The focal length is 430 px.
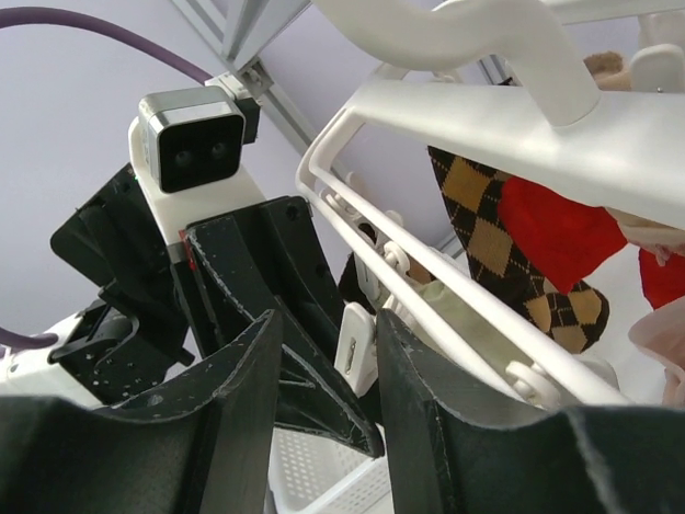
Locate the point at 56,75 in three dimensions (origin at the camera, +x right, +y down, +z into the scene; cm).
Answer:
(-37.1, -23.6, 54.9)

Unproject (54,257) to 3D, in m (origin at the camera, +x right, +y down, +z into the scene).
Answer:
(-0.424, 0.000, 0.622)

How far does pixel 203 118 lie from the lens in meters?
0.187

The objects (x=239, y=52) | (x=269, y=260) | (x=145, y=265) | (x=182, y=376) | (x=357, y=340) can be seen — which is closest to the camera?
(x=182, y=376)

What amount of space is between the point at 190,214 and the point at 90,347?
14.4 centimetres

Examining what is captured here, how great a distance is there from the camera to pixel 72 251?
260 mm

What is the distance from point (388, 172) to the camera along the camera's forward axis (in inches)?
28.82

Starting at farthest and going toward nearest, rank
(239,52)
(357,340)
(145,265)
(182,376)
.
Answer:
(239,52) > (145,265) > (357,340) > (182,376)

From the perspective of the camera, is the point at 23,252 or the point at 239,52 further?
the point at 23,252

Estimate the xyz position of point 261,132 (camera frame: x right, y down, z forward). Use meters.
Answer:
(-0.120, -0.185, 0.635)

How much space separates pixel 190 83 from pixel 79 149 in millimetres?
177

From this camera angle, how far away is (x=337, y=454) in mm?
607

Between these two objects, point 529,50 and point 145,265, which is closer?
point 529,50

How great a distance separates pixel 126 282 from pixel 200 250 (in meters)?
0.102

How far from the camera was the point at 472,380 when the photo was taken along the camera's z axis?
0.088 metres

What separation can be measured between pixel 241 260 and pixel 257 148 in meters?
0.486

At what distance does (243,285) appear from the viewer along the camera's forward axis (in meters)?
0.188

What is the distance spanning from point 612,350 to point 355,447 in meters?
0.424

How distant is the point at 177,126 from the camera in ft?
0.593

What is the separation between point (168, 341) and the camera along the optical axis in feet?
0.947

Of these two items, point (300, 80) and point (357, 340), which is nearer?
point (357, 340)

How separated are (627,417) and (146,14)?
668 millimetres

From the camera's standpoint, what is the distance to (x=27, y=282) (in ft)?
2.045
